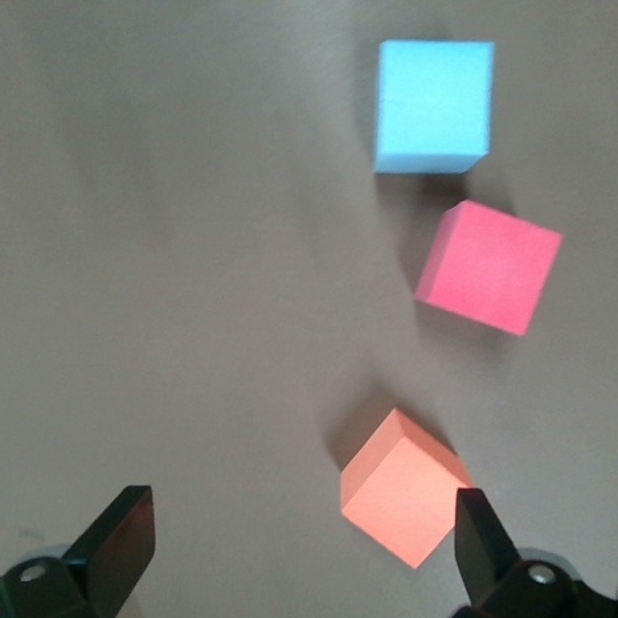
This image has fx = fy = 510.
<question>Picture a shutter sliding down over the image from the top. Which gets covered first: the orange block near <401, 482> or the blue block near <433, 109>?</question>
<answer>the blue block</answer>
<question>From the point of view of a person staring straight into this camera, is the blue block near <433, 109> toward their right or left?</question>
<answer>left</answer>
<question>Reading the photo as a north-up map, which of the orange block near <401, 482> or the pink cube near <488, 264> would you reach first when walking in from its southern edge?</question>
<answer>the orange block</answer>
